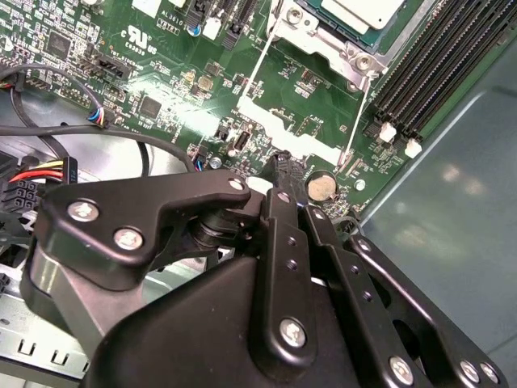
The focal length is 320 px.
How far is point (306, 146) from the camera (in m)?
0.210
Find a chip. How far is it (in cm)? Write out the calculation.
Pixel: (58, 46)
Edges: (53, 55), (62, 36)
Size in pixels = √((62 - 53)² + (55 - 36)²) = 21 px
Physical size ≈ 1.2 cm
Distance = focal length × physical size / size in pixels = 320 × 1.2 / 21 = 18.3 cm
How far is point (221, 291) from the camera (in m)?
0.074
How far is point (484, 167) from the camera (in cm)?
16.2
